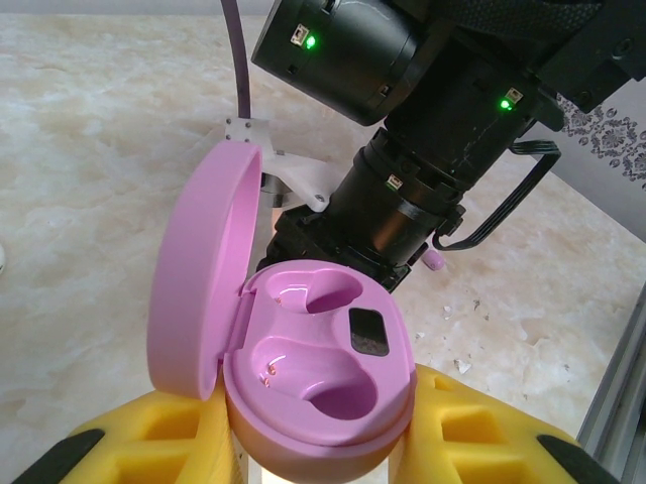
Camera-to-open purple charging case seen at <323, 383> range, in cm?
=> roughly 8 centimetres
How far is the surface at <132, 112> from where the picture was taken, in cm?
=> roughly 41 centimetres
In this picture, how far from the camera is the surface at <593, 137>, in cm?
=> roughly 66 centimetres
